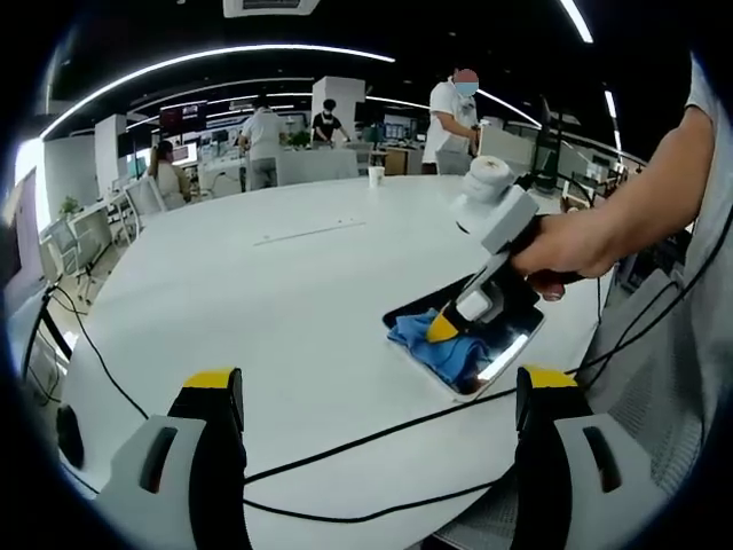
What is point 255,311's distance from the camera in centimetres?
33.4

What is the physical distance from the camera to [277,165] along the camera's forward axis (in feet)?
3.368

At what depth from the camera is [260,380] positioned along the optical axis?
23.4 centimetres

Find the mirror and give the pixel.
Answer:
[504,338]

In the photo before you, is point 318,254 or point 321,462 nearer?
point 321,462

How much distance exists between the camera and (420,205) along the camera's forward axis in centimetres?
83.9

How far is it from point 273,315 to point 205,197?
9.639ft

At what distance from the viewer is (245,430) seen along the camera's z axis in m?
0.179

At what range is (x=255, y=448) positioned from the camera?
0.542 feet

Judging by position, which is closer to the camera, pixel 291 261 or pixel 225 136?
pixel 291 261

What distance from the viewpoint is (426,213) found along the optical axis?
765 mm

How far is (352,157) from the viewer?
1.237 metres

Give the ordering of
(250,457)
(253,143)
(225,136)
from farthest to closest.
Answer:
(225,136) > (253,143) > (250,457)

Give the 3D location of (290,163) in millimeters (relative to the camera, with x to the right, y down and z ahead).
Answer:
(-440, -544, 1057)

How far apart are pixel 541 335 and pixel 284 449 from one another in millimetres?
373

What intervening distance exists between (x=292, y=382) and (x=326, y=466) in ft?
0.345

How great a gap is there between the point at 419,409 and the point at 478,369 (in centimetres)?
8.9

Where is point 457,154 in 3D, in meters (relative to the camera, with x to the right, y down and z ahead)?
(0.572, -0.870, 1.558)
